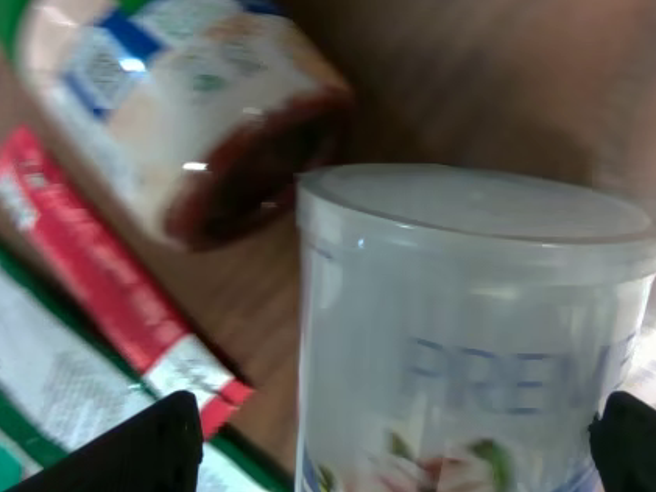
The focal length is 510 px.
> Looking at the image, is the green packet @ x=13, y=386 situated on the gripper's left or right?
That's left.
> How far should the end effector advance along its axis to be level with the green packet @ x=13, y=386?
Roughly 0.107 metres.
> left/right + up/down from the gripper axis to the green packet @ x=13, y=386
Move the gripper 0.177 metres to the left and 0.091 metres down.
